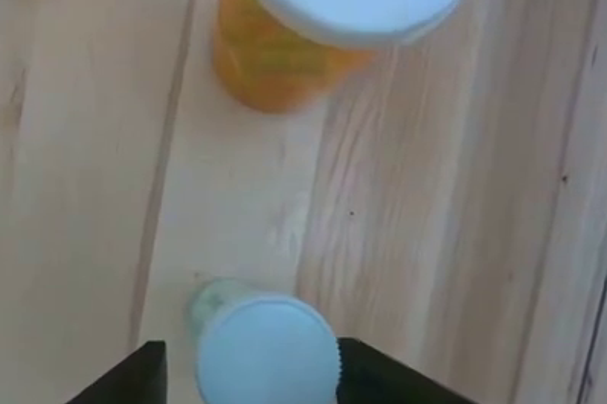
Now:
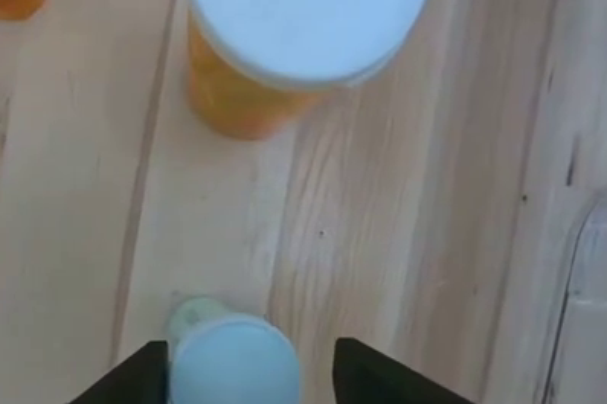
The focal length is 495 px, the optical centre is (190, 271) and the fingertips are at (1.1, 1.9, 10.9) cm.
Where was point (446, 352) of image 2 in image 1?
[478, 340]
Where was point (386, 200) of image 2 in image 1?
[420, 180]
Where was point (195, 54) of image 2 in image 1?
[226, 19]
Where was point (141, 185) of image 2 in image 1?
[163, 162]
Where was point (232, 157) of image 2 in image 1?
[259, 133]
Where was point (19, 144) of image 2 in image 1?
[35, 117]
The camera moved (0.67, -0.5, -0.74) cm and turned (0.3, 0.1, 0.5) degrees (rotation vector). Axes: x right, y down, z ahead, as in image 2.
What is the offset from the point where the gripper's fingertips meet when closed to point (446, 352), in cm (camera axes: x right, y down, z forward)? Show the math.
Same point in image 1: (478, 340)
Lens distortion: small
With the camera's turn undone = (478, 340) rotated by (-0.3, -0.1, -0.5) degrees = (478, 340)
Shift in x = 478 - 446 = 32 px
Pixels from centre = 478 - 190 = 288 px
Depth = (focal length × move right - pixels from centre × move ahead) / shift = (495 × 0.67 - 288 × (-0.74)) / 32 = (331.65 - (-213.12)) / 32 = 544.77 / 32 = 17.0 cm
Right of the camera = (x - centre x) × depth / focal length = (446 - 190) × 17.0 / 495 = 8.8 cm
Down from the camera = (y - centre y) × depth / focal length = (352 - 271) × 17.0 / 495 = 2.8 cm
From the fingertips = (right, down, depth) - fingertips = (8.8, 2.8, 17.0) - (1.1, 1.9, 10.9) = (7.7, 0.9, 6.1) cm
Would the fingertips close on that exact spot? no
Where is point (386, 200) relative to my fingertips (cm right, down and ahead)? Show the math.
Same point in image 1: (420, 180)
Lens distortion: small
With the camera's turn undone = (420, 180) rotated by (-0.3, -0.1, -0.5) degrees = (418, 181)
Shift in x = 418 - 386 = 32 px
Pixels from centre = 418 - 190 = 228 px
Depth = (focal length × move right - pixels from centre × move ahead) / shift = (495 × 0.67 - 228 × (-0.74)) / 32 = (331.65 - (-168.72)) / 32 = 500.37 / 32 = 15.6 cm
Right of the camera = (x - centre x) × depth / focal length = (386 - 190) × 15.6 / 495 = 6.2 cm
Down from the camera = (y - centre y) × depth / focal length = (200 - 271) × 15.6 / 495 = -2.2 cm
From the fingertips = (right, down, depth) - fingertips = (6.2, -2.2, 15.6) - (1.1, 1.9, 10.9) = (5.1, -4.1, 4.7) cm
Would the fingertips close on that exact spot? no
